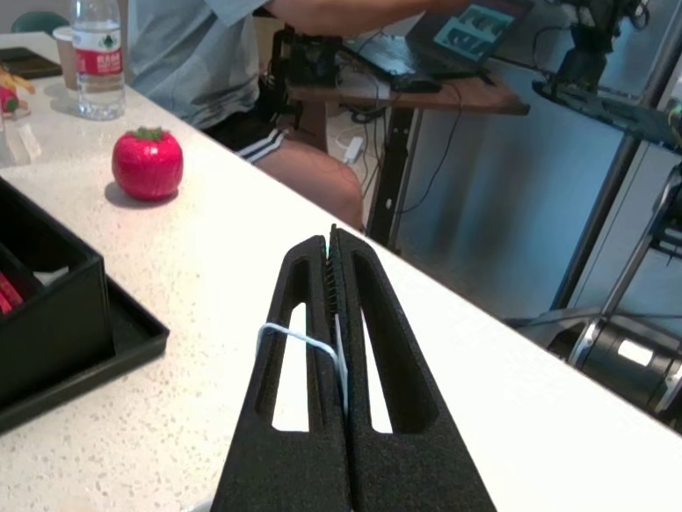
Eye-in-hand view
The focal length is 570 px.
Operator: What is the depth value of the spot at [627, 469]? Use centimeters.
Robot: 37.3
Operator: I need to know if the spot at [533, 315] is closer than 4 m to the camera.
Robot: yes
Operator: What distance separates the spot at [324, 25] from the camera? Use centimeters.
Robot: 111.0
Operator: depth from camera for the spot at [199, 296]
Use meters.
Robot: 0.467
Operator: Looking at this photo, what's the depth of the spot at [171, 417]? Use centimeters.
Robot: 35.9
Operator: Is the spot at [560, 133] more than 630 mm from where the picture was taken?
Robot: yes
